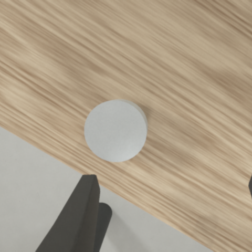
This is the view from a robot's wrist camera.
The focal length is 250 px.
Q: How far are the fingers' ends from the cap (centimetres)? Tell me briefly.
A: Something like 3.7 centimetres.
